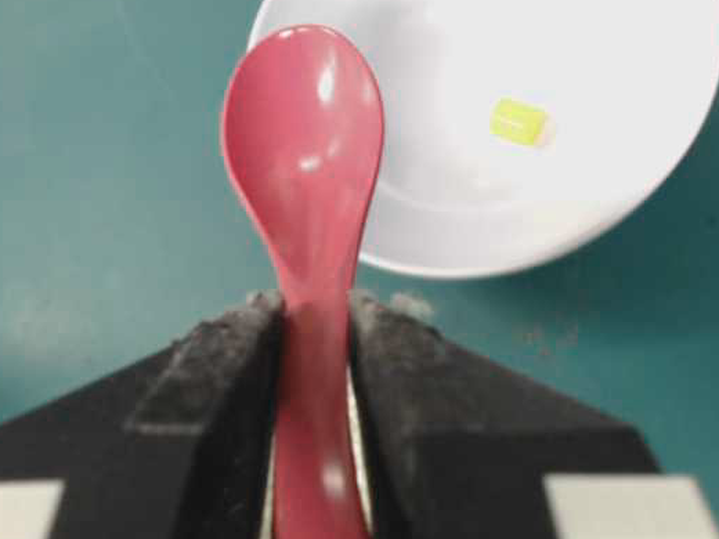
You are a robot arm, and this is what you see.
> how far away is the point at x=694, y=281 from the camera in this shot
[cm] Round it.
30
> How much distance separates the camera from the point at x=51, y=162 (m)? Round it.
0.40
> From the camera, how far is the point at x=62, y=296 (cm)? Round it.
38
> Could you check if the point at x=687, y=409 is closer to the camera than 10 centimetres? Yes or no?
No
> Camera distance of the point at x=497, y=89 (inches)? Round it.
13
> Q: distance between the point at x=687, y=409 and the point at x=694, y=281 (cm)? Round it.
4
